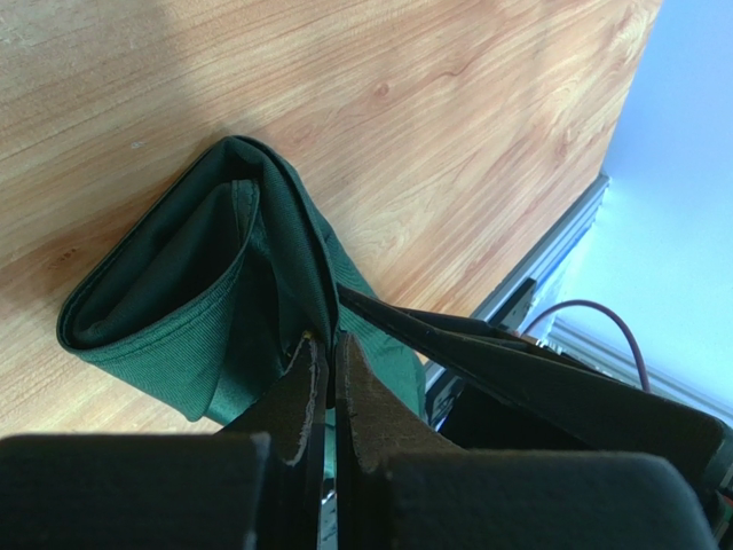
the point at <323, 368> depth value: 0.11 metres
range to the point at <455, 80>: 0.25 metres
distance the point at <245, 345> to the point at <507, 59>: 0.22 metres
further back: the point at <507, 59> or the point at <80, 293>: The point at <507, 59>
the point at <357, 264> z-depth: 0.25 metres
